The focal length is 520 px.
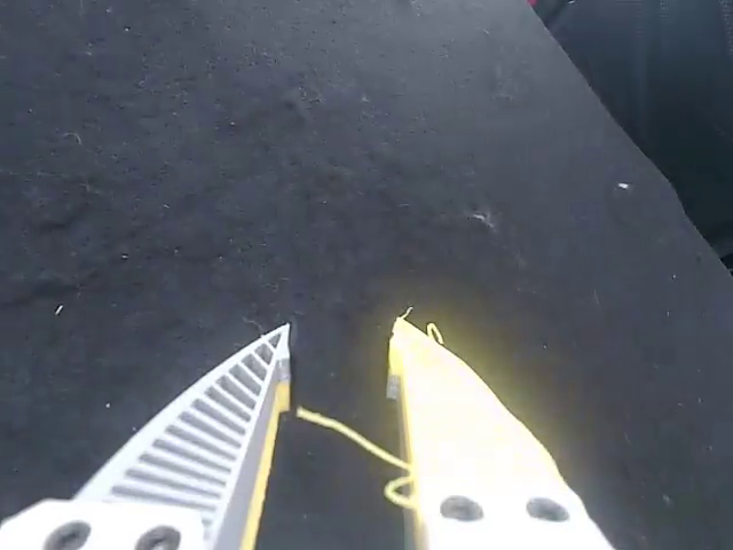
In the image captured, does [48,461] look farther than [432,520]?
Yes

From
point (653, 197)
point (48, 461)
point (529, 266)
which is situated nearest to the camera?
point (48, 461)

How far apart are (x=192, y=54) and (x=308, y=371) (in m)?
0.141

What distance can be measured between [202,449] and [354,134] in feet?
0.602

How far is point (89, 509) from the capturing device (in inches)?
2.82

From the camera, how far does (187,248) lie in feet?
0.606

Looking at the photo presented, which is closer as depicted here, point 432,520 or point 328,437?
point 432,520

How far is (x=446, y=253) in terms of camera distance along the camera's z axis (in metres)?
0.243

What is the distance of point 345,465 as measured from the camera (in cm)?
18.2

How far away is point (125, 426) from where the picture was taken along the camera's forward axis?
15.4 cm

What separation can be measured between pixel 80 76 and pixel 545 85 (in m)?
0.284

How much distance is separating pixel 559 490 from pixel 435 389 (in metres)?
0.033

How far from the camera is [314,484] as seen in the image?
6.88 inches

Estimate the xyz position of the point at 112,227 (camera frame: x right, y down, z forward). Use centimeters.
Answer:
(-8.1, -1.3, 17.6)

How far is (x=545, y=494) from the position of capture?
0.079 metres

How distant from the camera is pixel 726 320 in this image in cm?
33.9

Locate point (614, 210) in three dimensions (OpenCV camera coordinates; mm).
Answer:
(164, -36, 327)

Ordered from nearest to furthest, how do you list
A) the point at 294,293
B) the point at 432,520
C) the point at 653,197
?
the point at 432,520 → the point at 294,293 → the point at 653,197

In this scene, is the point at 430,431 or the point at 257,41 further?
the point at 257,41

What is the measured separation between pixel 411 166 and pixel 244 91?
0.282 feet

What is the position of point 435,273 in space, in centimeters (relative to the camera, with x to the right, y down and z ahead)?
(3.8, 0.3, 23.5)

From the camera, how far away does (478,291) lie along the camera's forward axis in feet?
0.798

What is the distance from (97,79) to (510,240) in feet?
0.655
